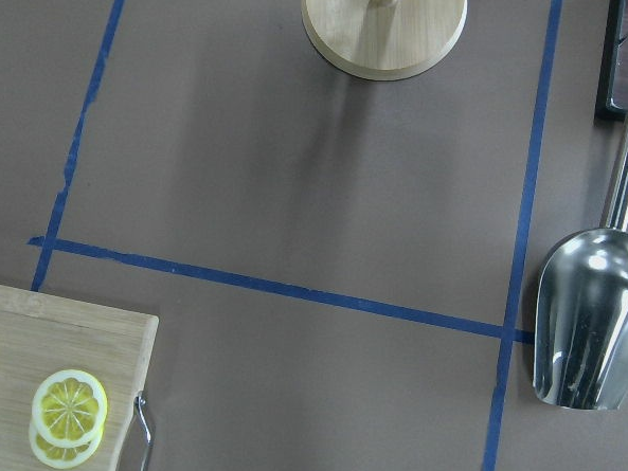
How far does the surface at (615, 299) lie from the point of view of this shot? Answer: about 38 cm
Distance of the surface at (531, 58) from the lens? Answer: about 44 cm
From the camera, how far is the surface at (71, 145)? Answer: about 44 cm
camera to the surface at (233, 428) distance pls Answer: about 41 cm
